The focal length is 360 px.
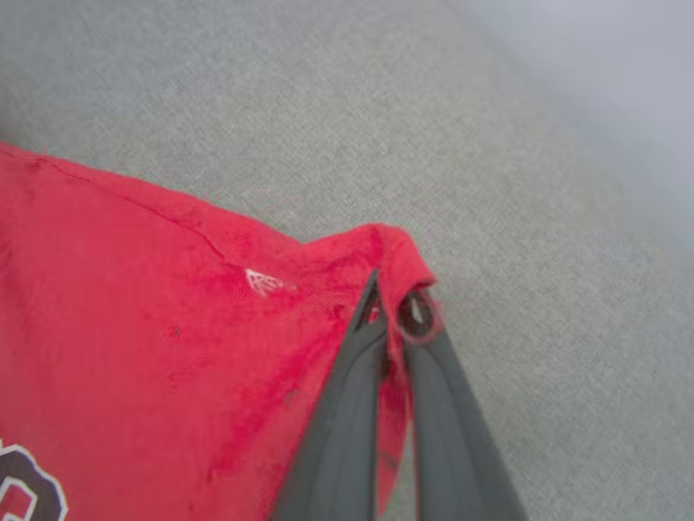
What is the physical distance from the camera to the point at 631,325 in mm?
217

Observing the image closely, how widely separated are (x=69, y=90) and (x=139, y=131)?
2.10 inches

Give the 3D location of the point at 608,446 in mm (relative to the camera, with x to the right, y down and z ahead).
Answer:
(159, 115, 196)

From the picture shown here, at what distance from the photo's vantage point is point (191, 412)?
7.25 inches

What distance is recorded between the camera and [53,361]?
0.184 metres

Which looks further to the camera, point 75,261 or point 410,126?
point 410,126

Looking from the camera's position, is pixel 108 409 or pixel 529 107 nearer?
pixel 108 409

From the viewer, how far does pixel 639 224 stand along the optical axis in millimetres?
243

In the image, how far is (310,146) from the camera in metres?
0.227

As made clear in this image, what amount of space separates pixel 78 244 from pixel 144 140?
0.071 metres

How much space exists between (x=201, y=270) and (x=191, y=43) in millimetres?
158

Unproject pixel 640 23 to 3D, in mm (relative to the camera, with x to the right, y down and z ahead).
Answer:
(277, -226, 292)

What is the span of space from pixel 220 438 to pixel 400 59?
0.877 feet

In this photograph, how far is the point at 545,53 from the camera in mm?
383

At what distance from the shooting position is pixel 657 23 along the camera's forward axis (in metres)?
0.281

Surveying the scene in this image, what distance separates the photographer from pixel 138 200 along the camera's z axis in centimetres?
20.6

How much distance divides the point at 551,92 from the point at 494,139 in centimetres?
24.5

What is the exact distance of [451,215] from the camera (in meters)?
0.223

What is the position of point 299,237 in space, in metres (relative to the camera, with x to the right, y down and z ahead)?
(-0.027, -0.013, 0.211)

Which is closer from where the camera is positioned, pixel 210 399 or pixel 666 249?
pixel 210 399

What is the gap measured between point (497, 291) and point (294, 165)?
0.149m
